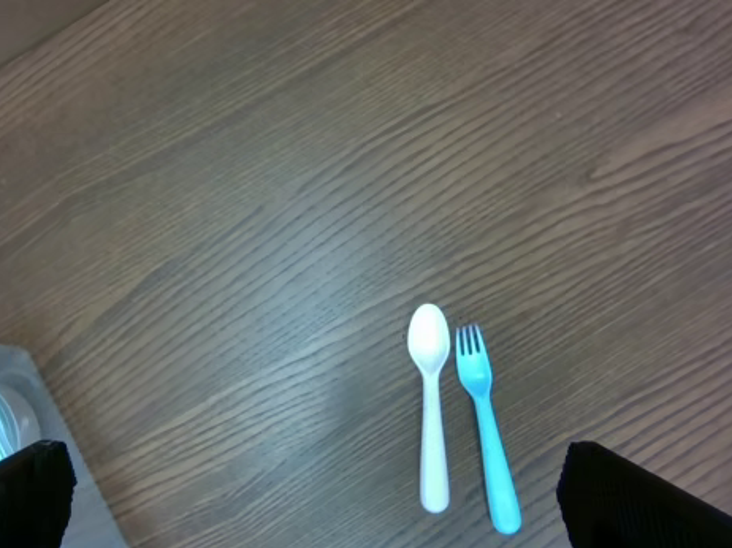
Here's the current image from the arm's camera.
How far do I shift left or right to line up with the blue fork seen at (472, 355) in cm?
right 13

Left of the end effector or right of it, where's the white spoon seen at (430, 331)?
right

how far do the fingers have to go forward to get to the blue fork
I need it in cm.
27

